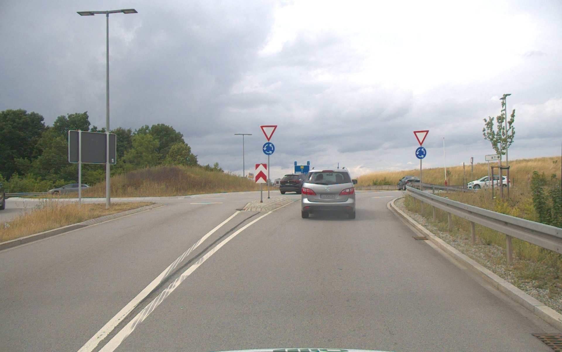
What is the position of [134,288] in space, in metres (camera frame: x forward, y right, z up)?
(6.31, -2.01, -1.46)

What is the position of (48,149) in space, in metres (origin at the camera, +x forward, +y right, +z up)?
(68.95, -34.66, 3.26)

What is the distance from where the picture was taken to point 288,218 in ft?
51.2

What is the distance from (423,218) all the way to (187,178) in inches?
1218

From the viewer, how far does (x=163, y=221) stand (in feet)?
49.2

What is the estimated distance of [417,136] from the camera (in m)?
23.6

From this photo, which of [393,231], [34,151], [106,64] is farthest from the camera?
[34,151]

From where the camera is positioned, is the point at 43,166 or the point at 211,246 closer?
the point at 211,246

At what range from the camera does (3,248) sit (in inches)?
354

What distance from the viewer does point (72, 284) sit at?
21.0 feet

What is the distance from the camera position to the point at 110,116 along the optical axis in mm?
20277

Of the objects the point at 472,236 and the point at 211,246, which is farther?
the point at 472,236

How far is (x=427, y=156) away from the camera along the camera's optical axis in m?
23.0

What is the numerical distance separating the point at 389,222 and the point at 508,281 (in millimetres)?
7925

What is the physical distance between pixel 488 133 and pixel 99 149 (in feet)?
57.6

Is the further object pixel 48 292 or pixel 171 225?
pixel 171 225

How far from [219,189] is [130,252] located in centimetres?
3311

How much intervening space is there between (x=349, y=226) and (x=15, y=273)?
8638mm

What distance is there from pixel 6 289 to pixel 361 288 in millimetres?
4656

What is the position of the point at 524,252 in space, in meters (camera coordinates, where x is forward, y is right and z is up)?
(9.18, 4.63, -1.47)

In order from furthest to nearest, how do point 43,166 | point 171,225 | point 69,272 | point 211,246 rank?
point 43,166 → point 171,225 → point 211,246 → point 69,272

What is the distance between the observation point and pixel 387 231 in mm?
12291

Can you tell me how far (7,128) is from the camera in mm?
75242
